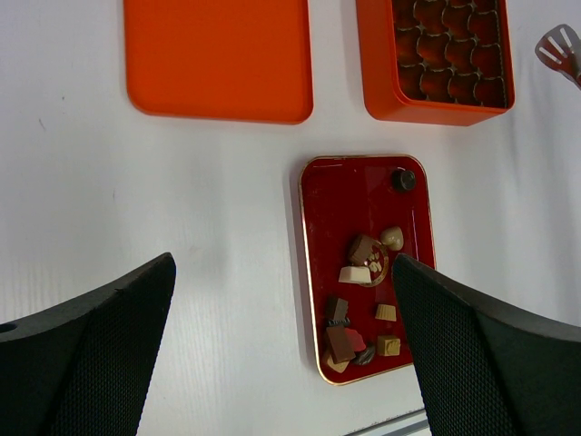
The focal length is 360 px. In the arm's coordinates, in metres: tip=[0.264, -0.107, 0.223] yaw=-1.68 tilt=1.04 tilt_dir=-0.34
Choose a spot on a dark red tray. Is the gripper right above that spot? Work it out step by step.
Dark red tray: at (349, 199)
Going straight down, the gripper lands at: (206, 262)
Gap right in the image ~ 0.157 m
Gap up in the image ~ 0.070 m
Image right, in the arm's axes = (cos(yaw), sin(yaw)) = (cos(-1.68), sin(-1.68)) = (-0.109, -0.994)
Image up, in the arm's axes = (-sin(yaw), cos(yaw)) = (0.994, -0.109)
Move = gap right * image right + gap up * image up = 0.157 * (-0.109, -0.994) + 0.070 * (0.994, -0.109) = (0.052, -0.164) m
Target = tip + move = (0.264, -0.107) + (0.052, -0.164) = (0.316, -0.271) m
Length of the move = sqrt(0.052**2 + (-0.164)**2) = 0.172 m
Lined up (within 0.02 m)? 0.172 >= 0.02, so no
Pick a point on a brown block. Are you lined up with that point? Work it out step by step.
Brown block: at (338, 342)
Going straight down, the gripper lands at: (206, 262)
Gap right in the image ~ 0.131 m
Gap up in the image ~ -0.082 m
Image right, in the arm's axes = (cos(yaw), sin(yaw)) = (cos(-1.68), sin(-1.68)) = (-0.109, -0.994)
Image up, in the arm's axes = (-sin(yaw), cos(yaw)) = (0.994, -0.109)
Move = gap right * image right + gap up * image up = 0.131 * (-0.109, -0.994) + (-0.082) * (0.994, -0.109) = (-0.096, -0.121) m
Target = tip + move = (0.264, -0.107) + (-0.096, -0.121) = (0.168, -0.228) m
Length of the move = sqrt((-0.096)**2 + (-0.121)**2) = 0.154 m
Lined up (within 0.02 m)? 0.154 >= 0.02, so no
